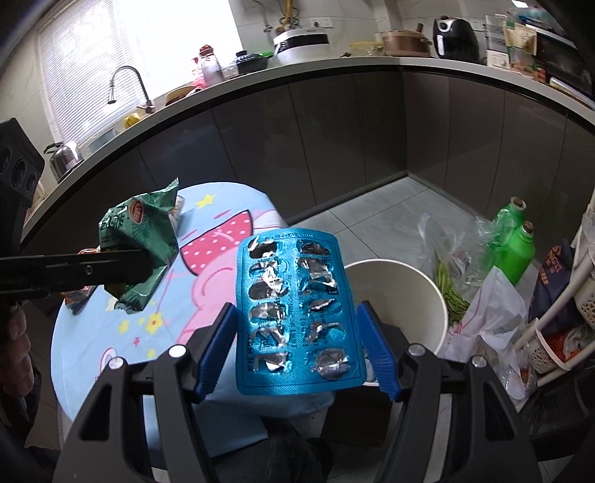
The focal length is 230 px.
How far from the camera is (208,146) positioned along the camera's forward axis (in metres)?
0.81

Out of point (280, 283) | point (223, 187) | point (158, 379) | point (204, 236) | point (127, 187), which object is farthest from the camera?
point (127, 187)

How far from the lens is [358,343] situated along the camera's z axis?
106 millimetres

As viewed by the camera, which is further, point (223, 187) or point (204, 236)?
point (223, 187)

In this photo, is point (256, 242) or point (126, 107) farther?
point (126, 107)

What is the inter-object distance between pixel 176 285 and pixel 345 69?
43.25 inches

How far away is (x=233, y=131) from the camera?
0.82m

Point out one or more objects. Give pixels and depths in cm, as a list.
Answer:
- white round bin (405, 305): 36.4 cm
- blue blister pack (298, 279): 12.1 cm

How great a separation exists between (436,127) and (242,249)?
4.109 feet

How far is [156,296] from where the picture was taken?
25.8 cm

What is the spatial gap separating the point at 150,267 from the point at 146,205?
4.1cm

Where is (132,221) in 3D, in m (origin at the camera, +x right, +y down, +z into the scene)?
(-0.101, -0.016, 0.112)

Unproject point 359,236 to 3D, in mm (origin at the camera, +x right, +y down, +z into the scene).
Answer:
(288, -52, 1056)

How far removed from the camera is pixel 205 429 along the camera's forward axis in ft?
0.52

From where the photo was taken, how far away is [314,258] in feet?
0.43

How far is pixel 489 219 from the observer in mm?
854

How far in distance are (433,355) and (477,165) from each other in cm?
116.5

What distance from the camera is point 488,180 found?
0.77 metres
